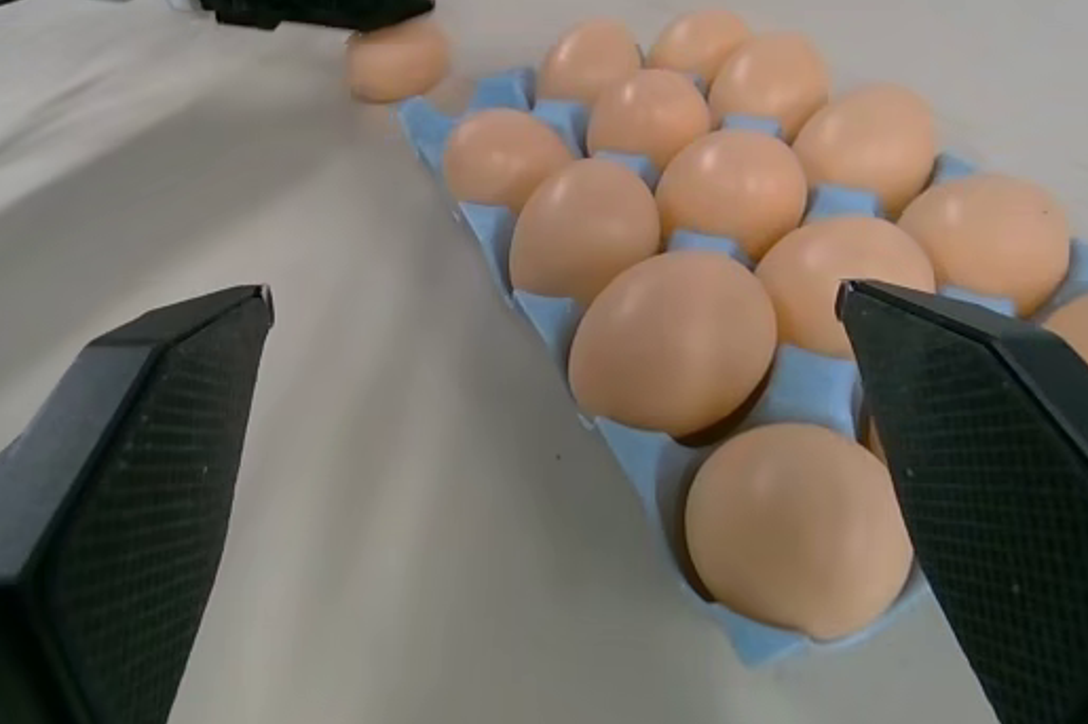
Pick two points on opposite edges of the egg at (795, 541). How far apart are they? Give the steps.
True size ≈ 3.8 cm
Edge pixels: (768, 624), (831, 434)
Size in pixels = √((831 − 768)² + (624 − 434)²) = 200 px
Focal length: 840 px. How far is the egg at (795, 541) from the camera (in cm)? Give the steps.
Depth = focal length × true size ÷ size in pixels = 840 × 3.8 ÷ 200 = 16.0 cm
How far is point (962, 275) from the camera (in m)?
0.209
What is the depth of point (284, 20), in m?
0.361
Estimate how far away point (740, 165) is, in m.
0.236
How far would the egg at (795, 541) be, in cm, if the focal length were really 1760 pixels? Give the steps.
Depth = focal length × true size ÷ size in pixels = 1760 × 3.8 ÷ 200 = 33.4 cm
